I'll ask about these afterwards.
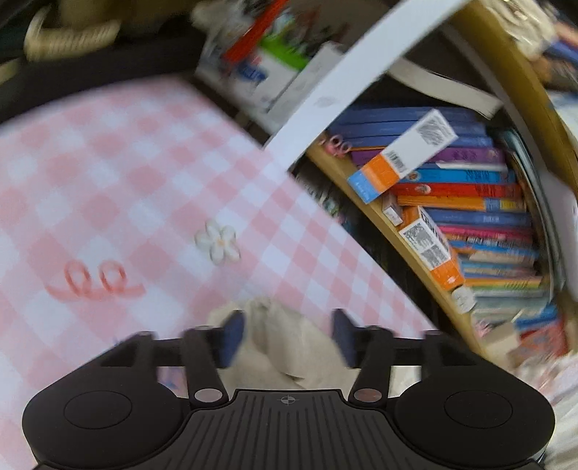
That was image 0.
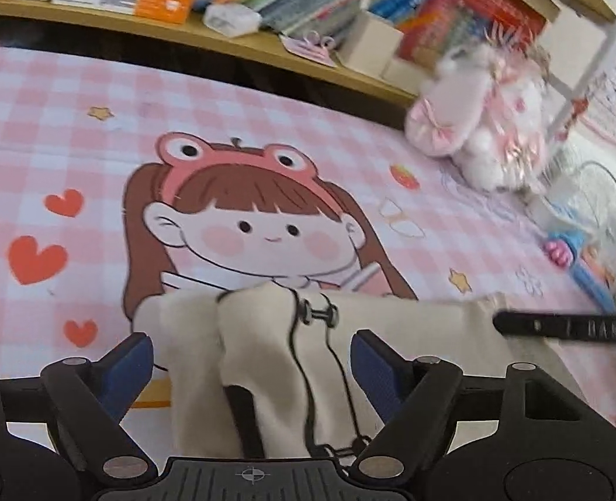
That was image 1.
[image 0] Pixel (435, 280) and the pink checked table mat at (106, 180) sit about 43.3 cm from each other.
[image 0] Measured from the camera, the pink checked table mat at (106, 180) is 16.8 cm away.
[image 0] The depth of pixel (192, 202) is 21.3 cm.
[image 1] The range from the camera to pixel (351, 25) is 50.3 cm.
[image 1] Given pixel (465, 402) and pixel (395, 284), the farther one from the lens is pixel (395, 284).
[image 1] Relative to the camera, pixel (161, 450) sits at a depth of 16.3 cm.
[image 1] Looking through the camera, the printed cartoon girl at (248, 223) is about 29.2 cm away.
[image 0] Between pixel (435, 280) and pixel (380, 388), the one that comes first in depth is pixel (380, 388).
